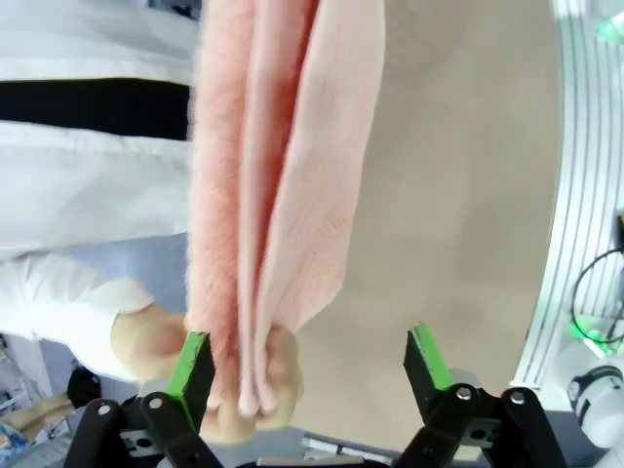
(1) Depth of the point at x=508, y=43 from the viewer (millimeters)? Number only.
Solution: 437
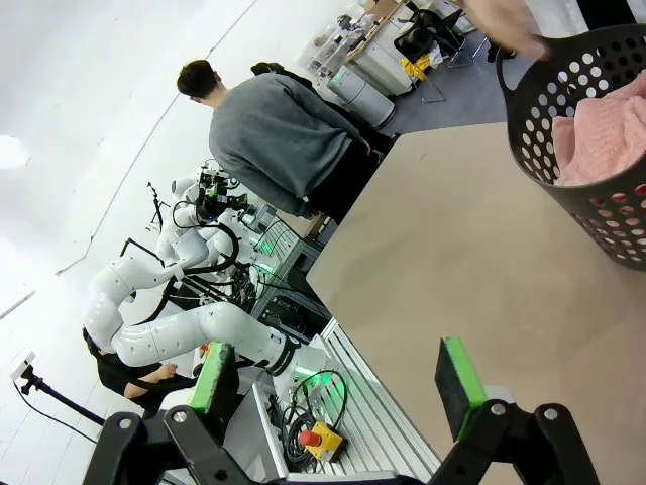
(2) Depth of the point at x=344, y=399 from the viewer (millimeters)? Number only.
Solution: 909
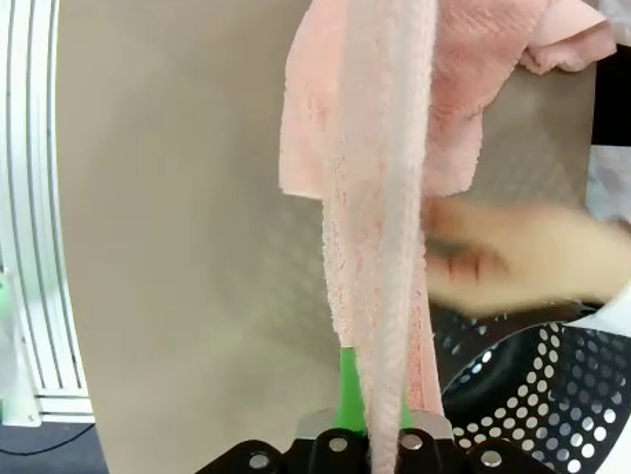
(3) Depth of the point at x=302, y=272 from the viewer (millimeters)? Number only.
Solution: 513
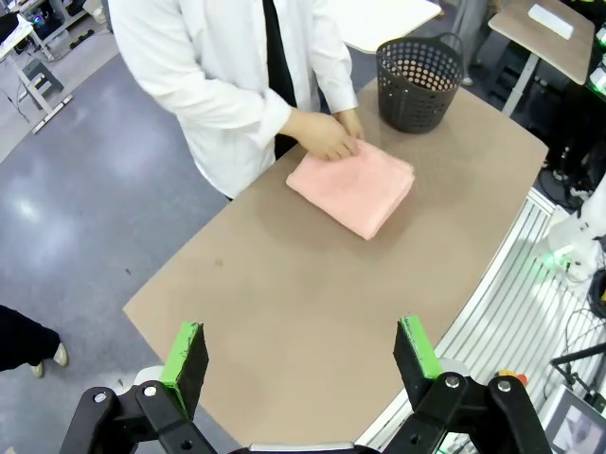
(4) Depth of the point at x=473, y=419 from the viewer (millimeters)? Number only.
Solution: 89
